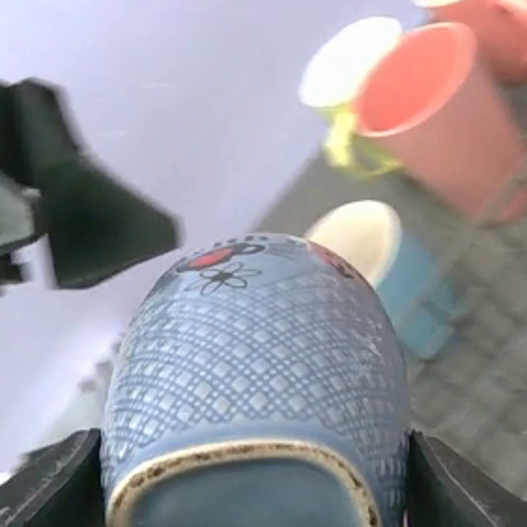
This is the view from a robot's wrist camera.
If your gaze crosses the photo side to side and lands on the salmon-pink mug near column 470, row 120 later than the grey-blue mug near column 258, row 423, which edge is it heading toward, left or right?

right

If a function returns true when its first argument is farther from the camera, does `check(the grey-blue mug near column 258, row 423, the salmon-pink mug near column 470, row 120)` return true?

no

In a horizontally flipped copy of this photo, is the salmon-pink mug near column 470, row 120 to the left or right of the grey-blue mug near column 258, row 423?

left

